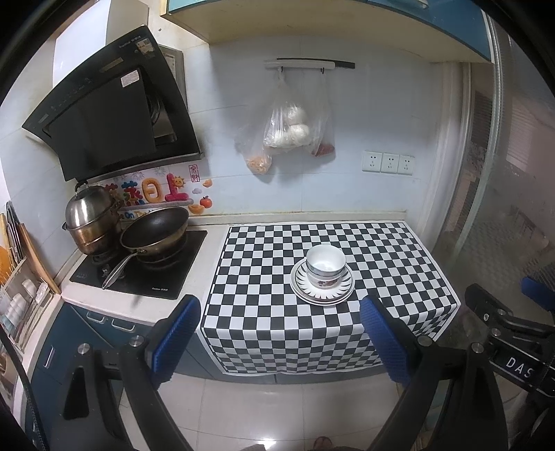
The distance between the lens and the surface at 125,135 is 548 mm.
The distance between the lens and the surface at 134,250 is 640 mm.
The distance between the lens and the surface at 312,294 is 623 mm.
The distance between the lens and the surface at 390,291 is 632 mm.
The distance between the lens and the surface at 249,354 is 622 mm.
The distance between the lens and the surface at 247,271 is 756 mm.
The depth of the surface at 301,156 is 841 mm.
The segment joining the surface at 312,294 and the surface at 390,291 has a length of 278 mm.
